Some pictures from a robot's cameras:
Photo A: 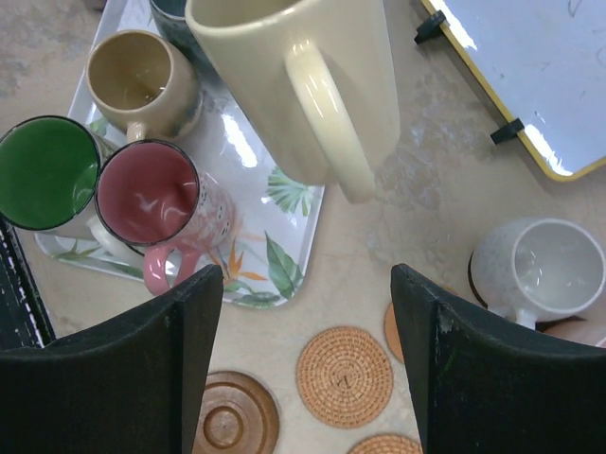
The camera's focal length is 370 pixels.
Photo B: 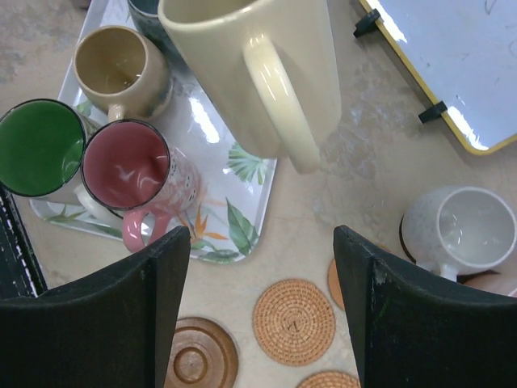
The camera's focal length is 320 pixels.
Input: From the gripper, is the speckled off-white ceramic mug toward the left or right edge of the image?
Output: right
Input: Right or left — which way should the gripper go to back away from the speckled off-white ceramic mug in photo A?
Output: left
